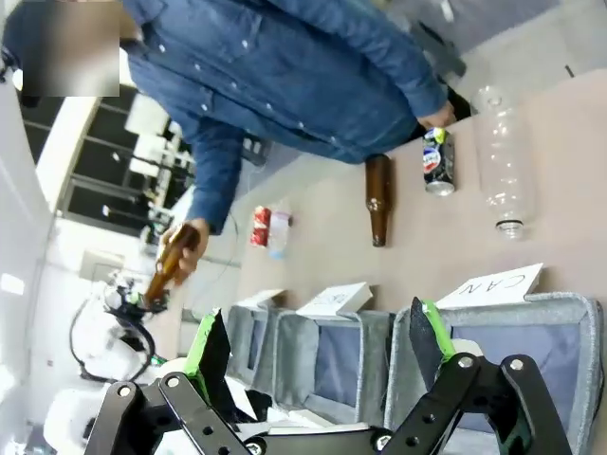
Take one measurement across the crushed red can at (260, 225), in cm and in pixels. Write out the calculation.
True size ≈ 12.9 cm
Edge pixels: (258, 246), (263, 206)
Size in pixels = sqrt((263 - 258)^2 + (246 - 206)^2) = 40 px
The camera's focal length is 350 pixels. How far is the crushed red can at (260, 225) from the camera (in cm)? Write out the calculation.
Depth = focal length * true size / size in pixels = 350 * 12.9 / 40 = 112.9 cm
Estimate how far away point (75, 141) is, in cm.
511.3
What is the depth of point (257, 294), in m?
1.016
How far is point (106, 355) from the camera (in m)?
0.854
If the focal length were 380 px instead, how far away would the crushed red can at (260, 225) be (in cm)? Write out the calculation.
Depth = focal length * true size / size in pixels = 380 * 12.9 / 40 = 122.5 cm
